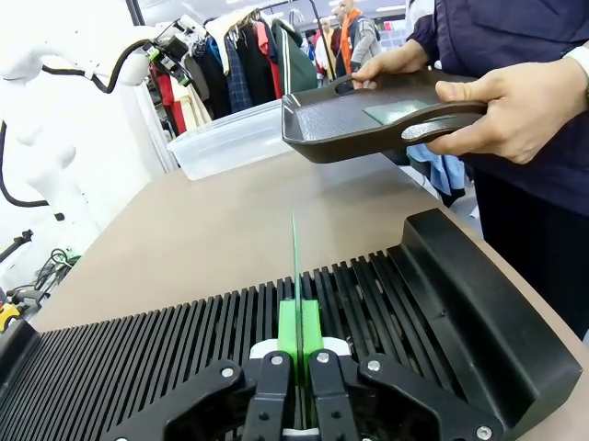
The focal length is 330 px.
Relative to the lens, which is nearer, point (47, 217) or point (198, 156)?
point (198, 156)

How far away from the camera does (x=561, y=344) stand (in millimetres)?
113

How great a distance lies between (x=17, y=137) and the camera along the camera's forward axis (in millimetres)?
687

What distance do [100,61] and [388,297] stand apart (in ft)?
3.149

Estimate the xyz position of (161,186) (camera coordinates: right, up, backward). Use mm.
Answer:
(-360, 115, -843)

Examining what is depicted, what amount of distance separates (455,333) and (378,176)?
0.322 meters

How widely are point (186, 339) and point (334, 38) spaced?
3.666 metres

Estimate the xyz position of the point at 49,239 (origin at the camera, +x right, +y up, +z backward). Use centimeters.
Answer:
(-123.0, -5.3, -134.0)

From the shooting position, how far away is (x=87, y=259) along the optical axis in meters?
0.520

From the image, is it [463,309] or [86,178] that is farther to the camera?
[86,178]

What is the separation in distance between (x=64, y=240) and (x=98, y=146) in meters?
1.215

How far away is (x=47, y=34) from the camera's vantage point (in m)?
0.613

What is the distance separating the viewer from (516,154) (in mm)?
242

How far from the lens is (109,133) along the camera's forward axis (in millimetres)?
1743

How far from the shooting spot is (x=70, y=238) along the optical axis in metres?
0.820

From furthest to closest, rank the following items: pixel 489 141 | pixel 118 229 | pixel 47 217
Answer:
pixel 47 217 > pixel 118 229 > pixel 489 141

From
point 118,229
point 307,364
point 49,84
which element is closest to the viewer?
point 307,364

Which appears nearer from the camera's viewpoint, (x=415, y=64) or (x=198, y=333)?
(x=198, y=333)

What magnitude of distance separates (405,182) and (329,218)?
12.0cm

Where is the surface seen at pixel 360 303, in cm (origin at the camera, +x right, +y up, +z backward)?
(4.6, -5.3, -22.8)

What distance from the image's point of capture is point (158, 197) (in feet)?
2.410

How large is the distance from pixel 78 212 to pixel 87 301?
603 mm

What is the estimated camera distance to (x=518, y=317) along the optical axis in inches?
5.41
